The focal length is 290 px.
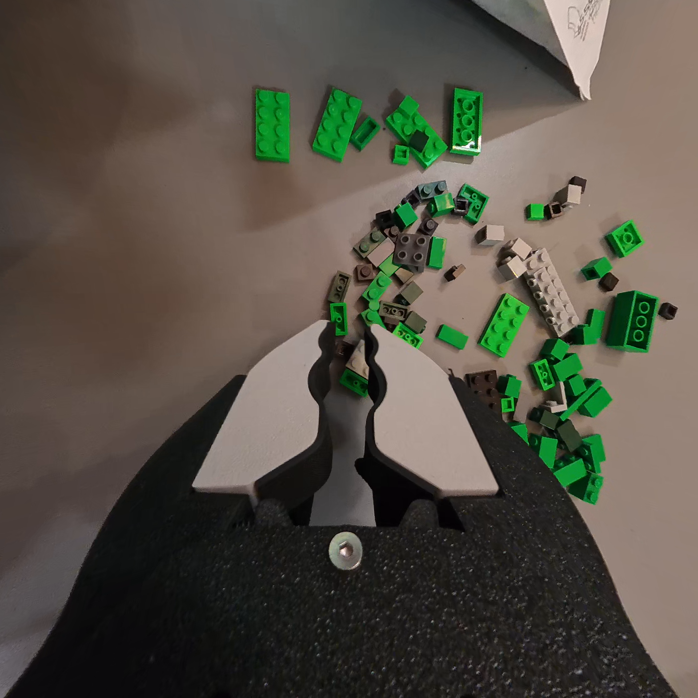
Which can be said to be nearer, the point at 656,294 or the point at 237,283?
the point at 237,283

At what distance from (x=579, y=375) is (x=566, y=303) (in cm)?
4.0

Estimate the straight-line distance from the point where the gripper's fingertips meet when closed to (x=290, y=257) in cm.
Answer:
4.7

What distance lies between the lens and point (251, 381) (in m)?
0.09

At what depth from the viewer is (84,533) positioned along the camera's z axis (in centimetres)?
13.4

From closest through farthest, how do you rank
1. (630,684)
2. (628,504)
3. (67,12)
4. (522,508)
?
(630,684), (522,508), (67,12), (628,504)

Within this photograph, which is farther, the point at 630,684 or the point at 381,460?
the point at 381,460

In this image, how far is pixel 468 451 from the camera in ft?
0.23

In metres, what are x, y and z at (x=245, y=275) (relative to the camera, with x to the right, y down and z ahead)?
(-0.051, -0.036, 0.145)

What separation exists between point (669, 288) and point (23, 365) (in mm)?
347

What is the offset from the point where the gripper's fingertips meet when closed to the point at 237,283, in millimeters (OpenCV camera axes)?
(-55, -22, 1)

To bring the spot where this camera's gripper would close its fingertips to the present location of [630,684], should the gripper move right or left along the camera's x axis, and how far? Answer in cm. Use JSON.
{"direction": "right", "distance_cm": 3.7}

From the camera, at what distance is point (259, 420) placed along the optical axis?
78 millimetres

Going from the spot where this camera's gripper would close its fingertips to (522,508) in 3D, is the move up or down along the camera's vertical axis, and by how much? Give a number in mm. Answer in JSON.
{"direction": "down", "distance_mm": 42}

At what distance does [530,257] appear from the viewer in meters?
0.16

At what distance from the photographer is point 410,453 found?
0.230 feet

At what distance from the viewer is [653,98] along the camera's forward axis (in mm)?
176

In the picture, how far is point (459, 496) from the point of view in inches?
2.44

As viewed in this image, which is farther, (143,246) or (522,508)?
(143,246)

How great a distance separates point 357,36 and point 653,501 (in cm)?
31.2

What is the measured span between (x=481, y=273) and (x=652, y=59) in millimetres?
172

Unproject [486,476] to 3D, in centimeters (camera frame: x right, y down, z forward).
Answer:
(3.1, 2.8, 6.5)

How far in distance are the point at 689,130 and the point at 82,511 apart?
1.293ft

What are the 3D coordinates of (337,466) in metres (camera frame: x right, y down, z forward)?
(-0.006, 0.061, 0.151)

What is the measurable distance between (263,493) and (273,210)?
132 millimetres

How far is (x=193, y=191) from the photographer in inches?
5.56

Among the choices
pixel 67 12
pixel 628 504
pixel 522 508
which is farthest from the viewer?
pixel 628 504
